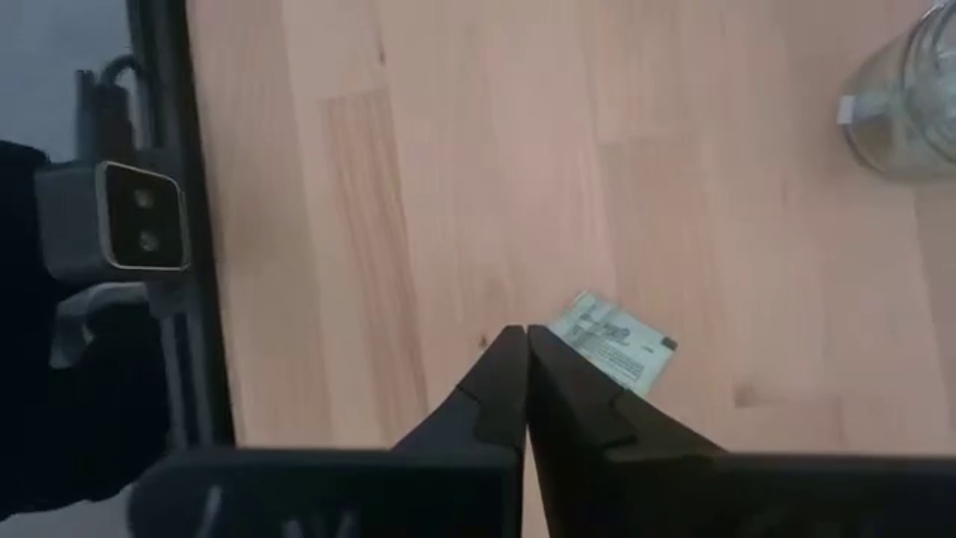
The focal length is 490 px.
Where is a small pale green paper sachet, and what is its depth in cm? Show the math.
Pixel: (622, 345)
Opposite edges: (564, 312), (661, 371)
Apparent size = √((661 - 564)² + (371 - 312)²) = 114 px
Actual size ≈ 5.0 cm
Depth = focal length · actual size / apparent size = 490 · 5.0 / 114 = 21.5 cm
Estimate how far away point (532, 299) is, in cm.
22.1
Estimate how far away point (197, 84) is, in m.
0.233
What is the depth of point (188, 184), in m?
0.223
